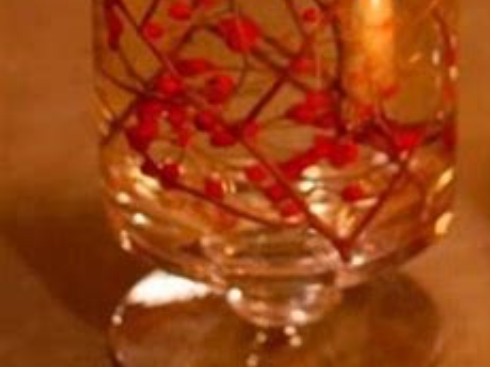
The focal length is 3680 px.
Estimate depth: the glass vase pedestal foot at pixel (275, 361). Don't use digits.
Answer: eight hundred seventy-eight millimetres
